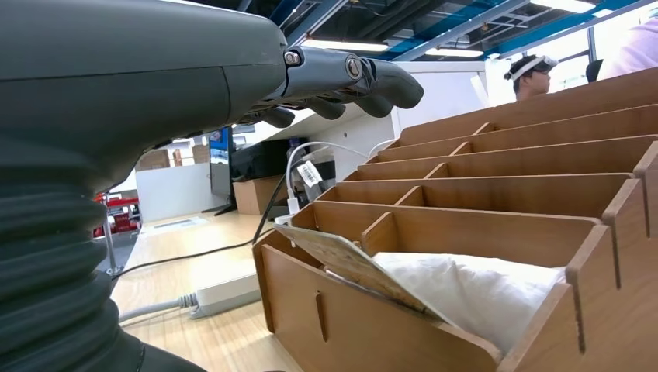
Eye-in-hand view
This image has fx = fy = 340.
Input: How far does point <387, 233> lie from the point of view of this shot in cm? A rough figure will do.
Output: About 18 cm.
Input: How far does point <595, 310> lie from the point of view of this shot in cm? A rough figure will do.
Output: About 9 cm.
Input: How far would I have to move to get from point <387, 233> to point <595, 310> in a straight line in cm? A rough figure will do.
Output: About 9 cm.
